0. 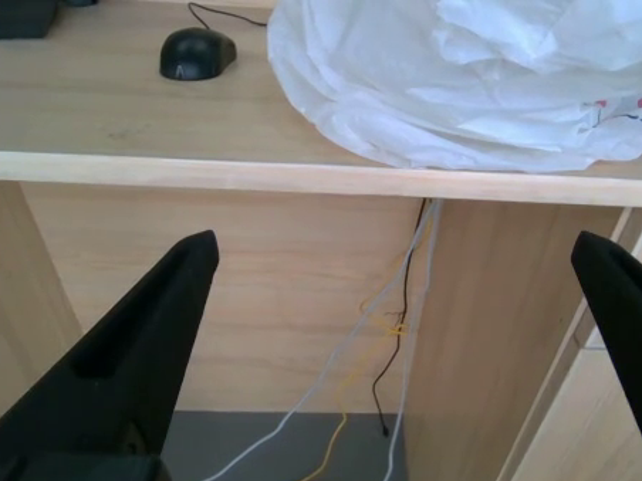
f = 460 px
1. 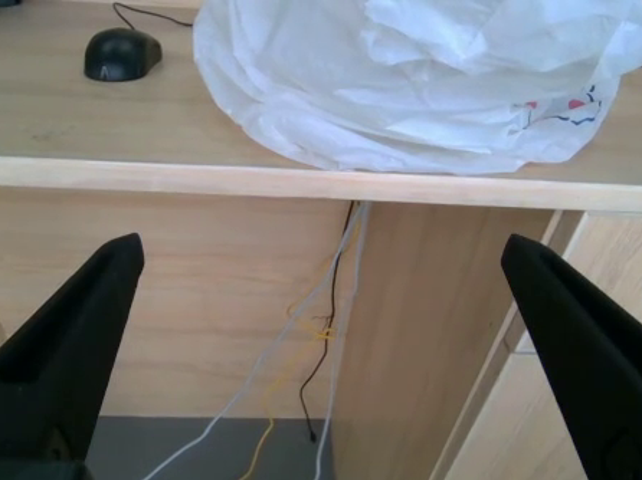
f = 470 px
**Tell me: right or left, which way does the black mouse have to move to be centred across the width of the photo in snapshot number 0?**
right

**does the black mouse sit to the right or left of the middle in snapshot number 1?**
left

